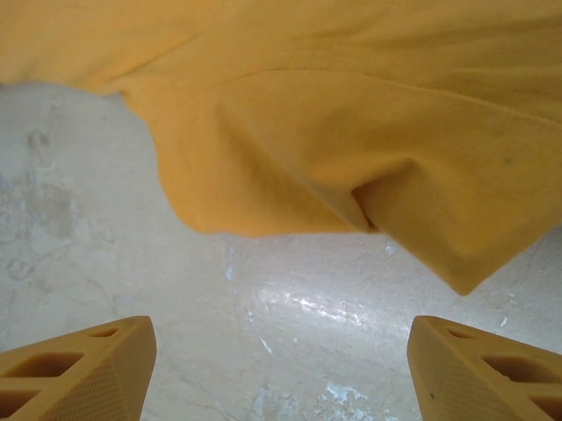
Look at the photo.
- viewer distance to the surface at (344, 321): 0.16 m
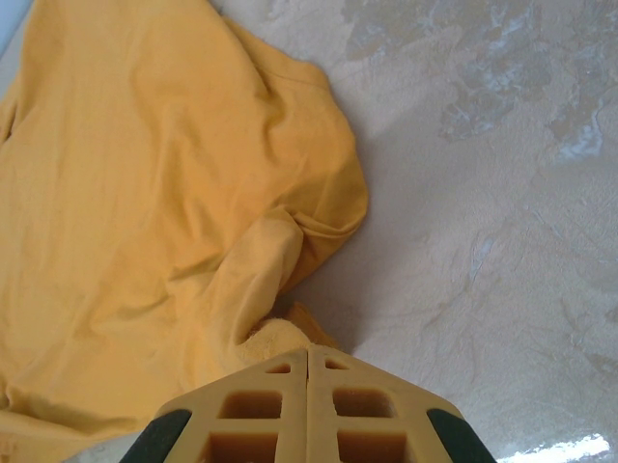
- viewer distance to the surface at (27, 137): 0.46 m
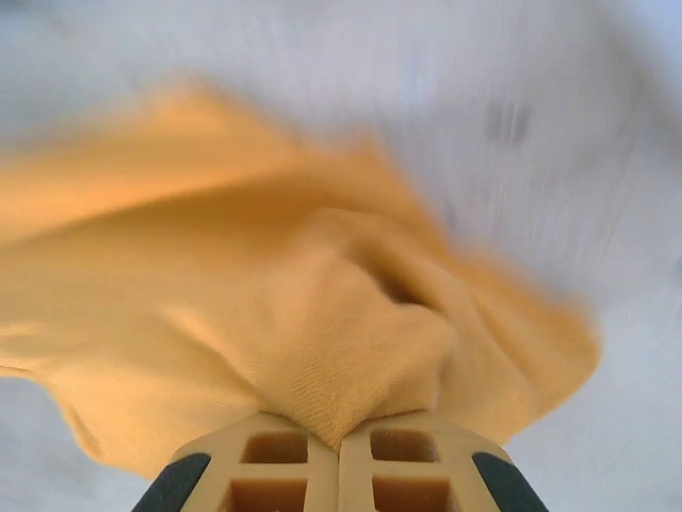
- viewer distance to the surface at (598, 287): 0.26 m
